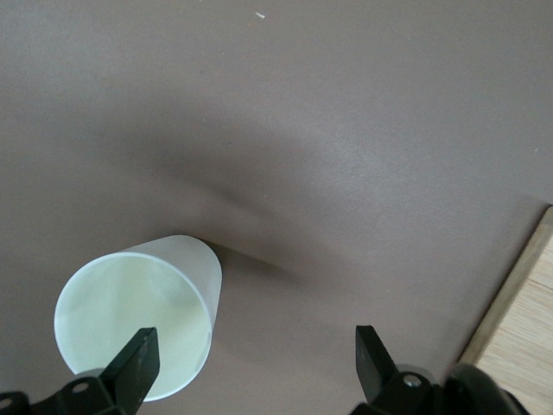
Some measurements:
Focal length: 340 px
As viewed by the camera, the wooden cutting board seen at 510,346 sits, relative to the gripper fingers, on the right.
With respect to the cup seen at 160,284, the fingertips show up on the right side of the frame.
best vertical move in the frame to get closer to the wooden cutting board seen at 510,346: down
